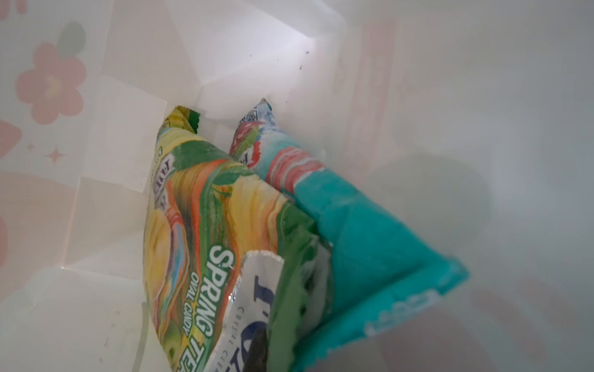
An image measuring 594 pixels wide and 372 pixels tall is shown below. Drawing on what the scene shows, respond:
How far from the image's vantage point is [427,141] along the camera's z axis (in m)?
0.113

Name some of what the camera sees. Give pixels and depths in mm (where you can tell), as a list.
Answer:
- teal packet (353, 252)
- green-yellow packet (197, 247): 108 mm

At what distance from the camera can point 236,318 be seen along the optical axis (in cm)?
8.8

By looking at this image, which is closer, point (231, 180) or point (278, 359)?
point (278, 359)

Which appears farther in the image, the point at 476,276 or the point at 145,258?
the point at 145,258

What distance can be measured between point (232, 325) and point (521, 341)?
95 millimetres

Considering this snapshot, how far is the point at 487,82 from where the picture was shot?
0.102m

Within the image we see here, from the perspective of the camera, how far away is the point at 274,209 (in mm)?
91

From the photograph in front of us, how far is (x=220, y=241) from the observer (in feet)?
0.327

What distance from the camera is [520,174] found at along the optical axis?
0.093 m

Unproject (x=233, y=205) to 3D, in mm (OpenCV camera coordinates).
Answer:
(-26, 8, 100)

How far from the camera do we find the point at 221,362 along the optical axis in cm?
8.8

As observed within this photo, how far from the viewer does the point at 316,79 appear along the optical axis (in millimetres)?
154

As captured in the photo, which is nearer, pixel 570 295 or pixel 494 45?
pixel 570 295

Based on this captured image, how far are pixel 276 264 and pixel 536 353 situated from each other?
0.084m

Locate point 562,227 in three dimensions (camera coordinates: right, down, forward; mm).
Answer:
(79, 12, 85)

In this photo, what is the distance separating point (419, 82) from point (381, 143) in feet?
0.092

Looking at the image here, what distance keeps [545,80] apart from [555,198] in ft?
0.118
